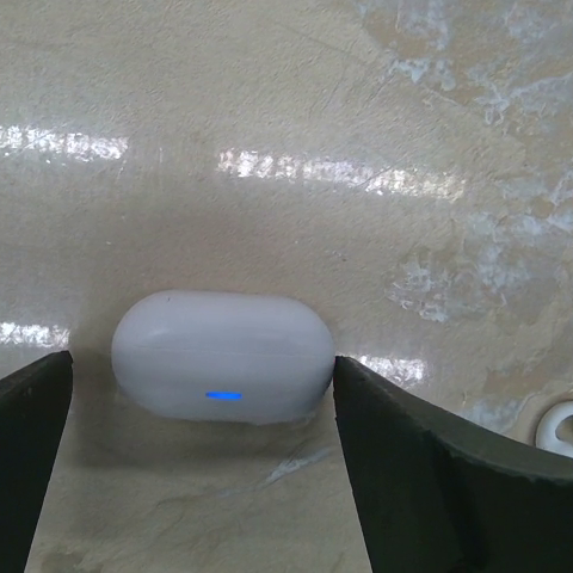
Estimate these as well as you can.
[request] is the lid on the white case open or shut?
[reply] The lid looks shut.
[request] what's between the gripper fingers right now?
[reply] a white rounded case
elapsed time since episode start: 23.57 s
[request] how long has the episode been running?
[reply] It's been running for 23.57 s.
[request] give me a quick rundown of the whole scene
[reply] A glossy white rounded case with a small lit blue light sits between two dark gripper fingers. The surface under it is shiny beige with pale worn-looking patches and streaks of reflected light. Part of a white curved object shows at the right edge.
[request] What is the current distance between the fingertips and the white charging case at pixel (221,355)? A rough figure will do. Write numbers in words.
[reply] nineteen millimetres
